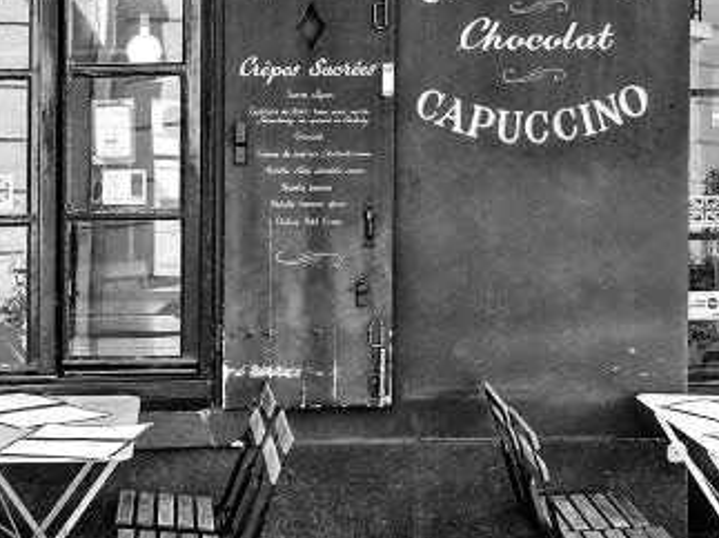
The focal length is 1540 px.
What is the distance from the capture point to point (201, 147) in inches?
251

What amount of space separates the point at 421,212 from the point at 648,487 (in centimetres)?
145

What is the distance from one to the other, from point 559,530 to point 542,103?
6.06 ft

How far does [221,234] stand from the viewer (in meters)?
6.25

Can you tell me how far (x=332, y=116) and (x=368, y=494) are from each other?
153 cm

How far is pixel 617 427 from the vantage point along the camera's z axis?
245 inches

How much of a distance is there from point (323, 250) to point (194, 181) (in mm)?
650

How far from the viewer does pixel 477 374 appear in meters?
6.26

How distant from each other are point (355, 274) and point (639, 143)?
1.28 meters

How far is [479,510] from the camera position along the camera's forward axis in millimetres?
6242

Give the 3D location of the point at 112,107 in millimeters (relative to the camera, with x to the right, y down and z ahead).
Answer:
(-1017, -668, 6432)

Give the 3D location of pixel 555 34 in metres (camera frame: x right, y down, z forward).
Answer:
(0.80, -0.95, 6.20)

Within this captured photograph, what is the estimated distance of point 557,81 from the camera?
620 centimetres

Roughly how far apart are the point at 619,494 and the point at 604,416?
1.04 ft

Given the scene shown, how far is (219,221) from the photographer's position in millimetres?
6274

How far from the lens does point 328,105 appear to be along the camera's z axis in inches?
243

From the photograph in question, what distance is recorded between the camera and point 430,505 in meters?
6.25

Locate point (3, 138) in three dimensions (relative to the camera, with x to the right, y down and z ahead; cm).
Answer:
(-146, -54, 644)
